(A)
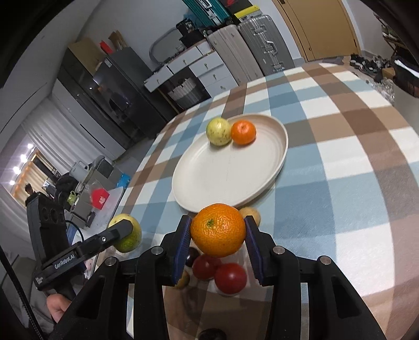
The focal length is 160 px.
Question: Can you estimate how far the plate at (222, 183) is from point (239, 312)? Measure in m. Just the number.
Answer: 0.191

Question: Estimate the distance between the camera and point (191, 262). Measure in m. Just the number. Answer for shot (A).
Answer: 0.181

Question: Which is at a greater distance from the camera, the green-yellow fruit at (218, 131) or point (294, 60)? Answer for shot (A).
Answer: point (294, 60)

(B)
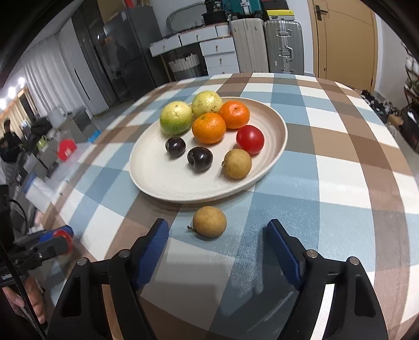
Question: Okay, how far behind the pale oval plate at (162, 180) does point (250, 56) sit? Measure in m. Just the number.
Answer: 1.174

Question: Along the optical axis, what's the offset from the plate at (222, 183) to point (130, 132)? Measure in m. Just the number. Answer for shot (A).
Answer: 2.841

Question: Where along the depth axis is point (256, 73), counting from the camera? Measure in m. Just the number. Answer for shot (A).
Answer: 1.531

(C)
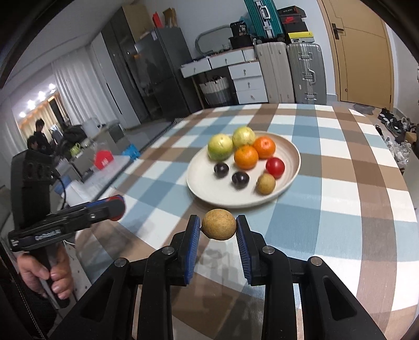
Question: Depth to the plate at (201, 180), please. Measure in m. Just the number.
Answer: 0.312

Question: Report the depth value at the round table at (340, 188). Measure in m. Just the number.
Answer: 0.210

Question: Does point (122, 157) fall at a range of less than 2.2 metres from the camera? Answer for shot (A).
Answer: No.

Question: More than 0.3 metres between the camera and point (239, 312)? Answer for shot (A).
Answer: No.

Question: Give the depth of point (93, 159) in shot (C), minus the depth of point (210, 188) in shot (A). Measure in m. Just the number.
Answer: 0.630

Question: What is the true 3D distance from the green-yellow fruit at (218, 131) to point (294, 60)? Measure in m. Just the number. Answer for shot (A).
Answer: 2.544

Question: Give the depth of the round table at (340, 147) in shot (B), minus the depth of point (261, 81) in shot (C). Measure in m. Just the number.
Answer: -1.478

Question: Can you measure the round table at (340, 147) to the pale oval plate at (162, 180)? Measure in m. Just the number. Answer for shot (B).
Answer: 0.253

